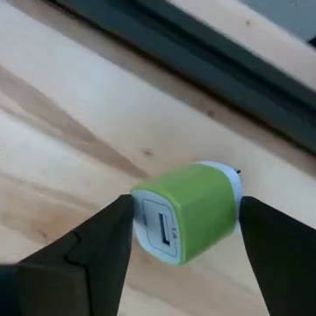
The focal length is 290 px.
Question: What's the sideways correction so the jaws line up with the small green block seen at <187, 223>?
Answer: Left 2 millimeters

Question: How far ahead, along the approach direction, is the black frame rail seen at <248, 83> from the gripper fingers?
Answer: 22 millimeters

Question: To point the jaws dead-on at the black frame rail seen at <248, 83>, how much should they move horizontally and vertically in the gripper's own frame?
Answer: Right 24 millimeters and up 44 millimeters

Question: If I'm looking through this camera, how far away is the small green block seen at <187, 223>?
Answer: 94 millimeters

